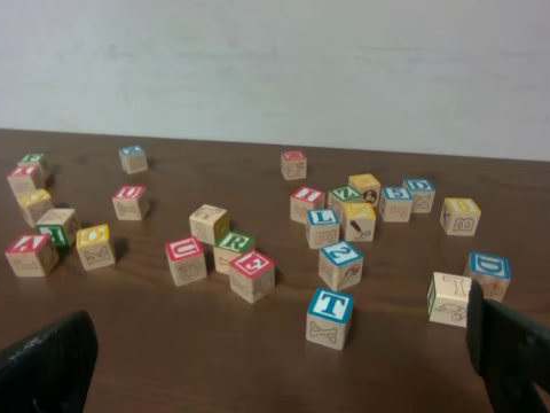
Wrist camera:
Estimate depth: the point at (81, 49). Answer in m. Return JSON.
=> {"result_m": 0.611}
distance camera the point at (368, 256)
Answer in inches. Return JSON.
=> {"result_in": 15.0}
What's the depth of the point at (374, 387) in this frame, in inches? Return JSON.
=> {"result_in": 10.3}
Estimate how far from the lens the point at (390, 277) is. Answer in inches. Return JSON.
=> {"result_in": 13.9}
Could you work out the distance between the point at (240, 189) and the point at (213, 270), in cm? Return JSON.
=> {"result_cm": 16.1}
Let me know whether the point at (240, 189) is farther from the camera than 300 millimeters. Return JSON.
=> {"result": true}
